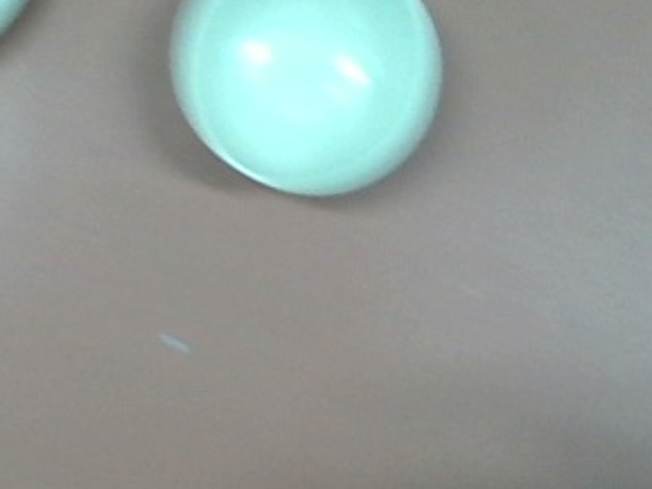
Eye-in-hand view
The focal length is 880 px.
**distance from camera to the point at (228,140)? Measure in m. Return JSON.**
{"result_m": 0.510}

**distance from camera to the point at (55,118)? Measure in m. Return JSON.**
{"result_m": 0.516}

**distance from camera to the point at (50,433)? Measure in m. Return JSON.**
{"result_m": 0.512}

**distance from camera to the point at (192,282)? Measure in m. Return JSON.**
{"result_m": 0.526}

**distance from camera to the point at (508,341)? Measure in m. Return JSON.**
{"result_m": 0.551}

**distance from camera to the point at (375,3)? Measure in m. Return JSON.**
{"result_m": 0.519}

